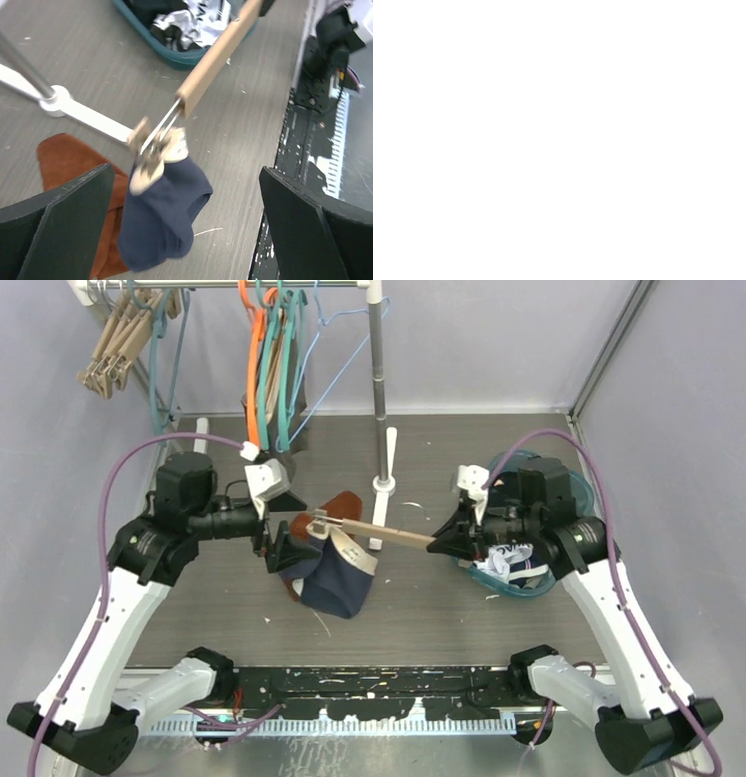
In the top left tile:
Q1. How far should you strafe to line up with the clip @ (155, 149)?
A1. It comes to 0.8 in to the left.

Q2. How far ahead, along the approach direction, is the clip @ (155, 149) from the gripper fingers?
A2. Estimated 0.9 in.

